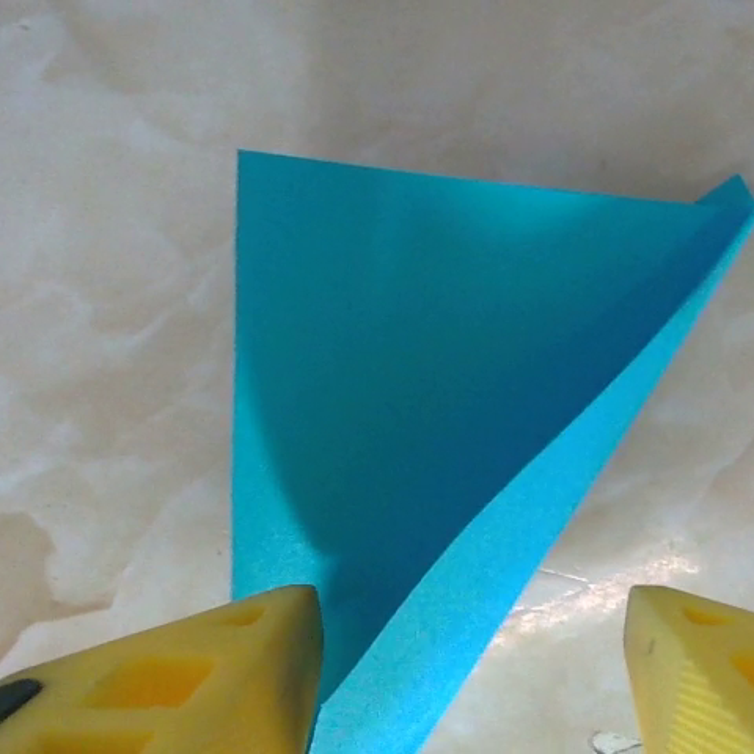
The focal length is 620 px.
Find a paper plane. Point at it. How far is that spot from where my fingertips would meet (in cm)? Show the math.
Where the fingertips would meet: pixel (475, 617), depth ~ 9.3 cm
Paper plane: pixel (426, 379), depth ~ 10.7 cm
Ahead = object depth - fingertip depth = 10.7 - 9.3 = 1.4 cm
Right of the fingertips ~ -0.8 cm
Down from the fingertips ~ -3.6 cm
Total distance = sqrt(ahead**2 + right**2 + down**2) = sqrt(1.4**2 + (-0.8)**2 + (-3.6)**2) = 3.9 cm
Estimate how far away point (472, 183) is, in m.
0.105
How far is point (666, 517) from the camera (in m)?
0.118
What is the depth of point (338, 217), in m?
0.105
